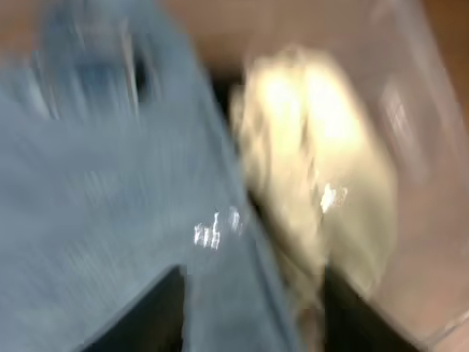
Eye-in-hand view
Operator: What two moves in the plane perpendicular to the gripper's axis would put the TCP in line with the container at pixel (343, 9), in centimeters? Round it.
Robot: Right 10 centimeters, up 5 centimeters
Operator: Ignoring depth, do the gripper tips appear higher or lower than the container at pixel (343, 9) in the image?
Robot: Lower
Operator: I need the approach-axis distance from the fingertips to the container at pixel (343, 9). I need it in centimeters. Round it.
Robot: 39 centimeters
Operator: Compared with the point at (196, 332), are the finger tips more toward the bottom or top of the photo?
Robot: Top
